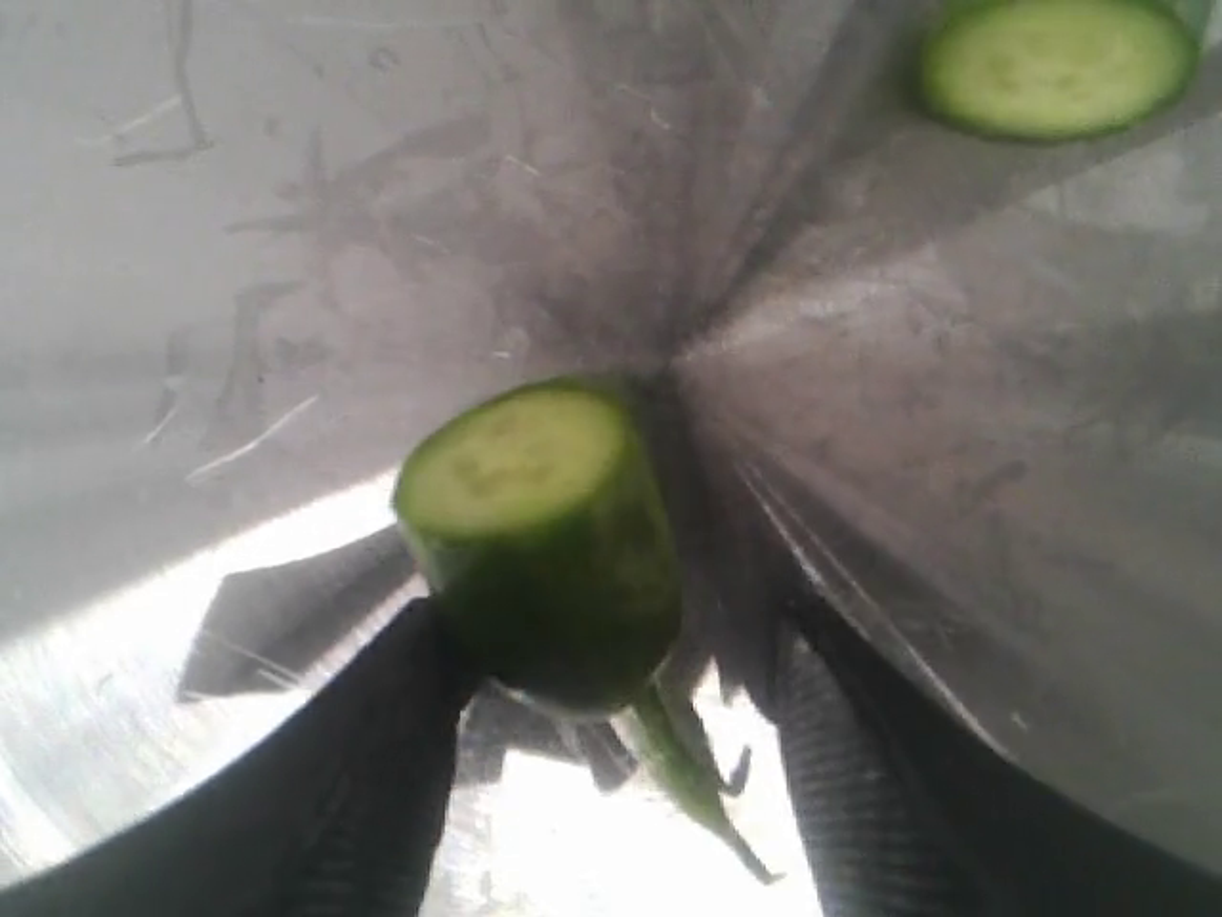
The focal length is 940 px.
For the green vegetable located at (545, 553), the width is 2.6 centimetres.
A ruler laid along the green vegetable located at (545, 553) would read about 3.7 centimetres.
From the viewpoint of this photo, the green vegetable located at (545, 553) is 9.5 centimetres away.
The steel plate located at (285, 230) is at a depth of 12.1 centimetres.
